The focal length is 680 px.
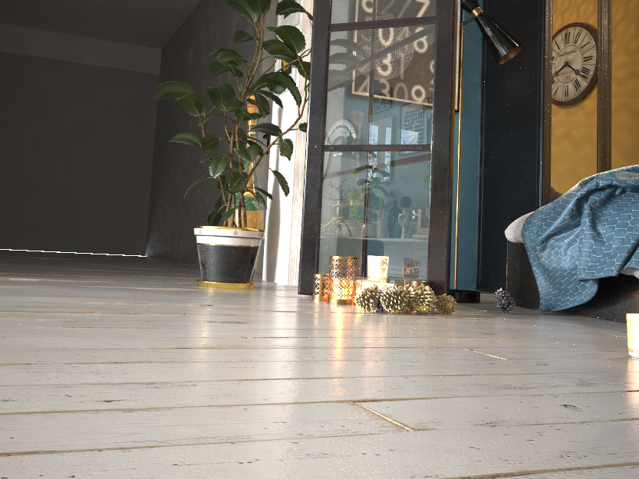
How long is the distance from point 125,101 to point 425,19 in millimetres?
7367

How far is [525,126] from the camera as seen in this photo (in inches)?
164

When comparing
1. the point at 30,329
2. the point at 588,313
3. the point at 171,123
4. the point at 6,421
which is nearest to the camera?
the point at 6,421

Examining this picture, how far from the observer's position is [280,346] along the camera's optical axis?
4.80ft

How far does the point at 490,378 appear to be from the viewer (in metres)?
1.22

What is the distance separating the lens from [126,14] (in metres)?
8.13

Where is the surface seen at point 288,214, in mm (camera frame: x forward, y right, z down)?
(4005, -186, -146)

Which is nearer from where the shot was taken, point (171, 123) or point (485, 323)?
point (485, 323)

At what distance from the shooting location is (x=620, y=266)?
2430mm

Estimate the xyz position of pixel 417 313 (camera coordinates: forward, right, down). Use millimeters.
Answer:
(2510, 354, 264)

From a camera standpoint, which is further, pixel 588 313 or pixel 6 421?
pixel 588 313

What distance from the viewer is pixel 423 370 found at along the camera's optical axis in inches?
49.5

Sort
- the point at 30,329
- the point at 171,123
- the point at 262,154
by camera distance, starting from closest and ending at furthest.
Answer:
the point at 30,329 → the point at 262,154 → the point at 171,123

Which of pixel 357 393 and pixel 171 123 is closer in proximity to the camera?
pixel 357 393

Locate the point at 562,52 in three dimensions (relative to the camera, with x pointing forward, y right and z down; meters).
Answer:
(4.08, 1.47, -1.13)

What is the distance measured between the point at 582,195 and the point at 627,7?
90.7 inches

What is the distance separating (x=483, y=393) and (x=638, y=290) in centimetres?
174

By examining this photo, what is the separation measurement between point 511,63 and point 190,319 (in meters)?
3.19

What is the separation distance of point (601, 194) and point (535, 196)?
143cm

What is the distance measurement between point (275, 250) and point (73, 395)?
326 centimetres

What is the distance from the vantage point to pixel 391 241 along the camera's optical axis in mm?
2877

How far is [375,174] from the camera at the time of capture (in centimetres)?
291

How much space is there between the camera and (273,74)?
3.29 metres
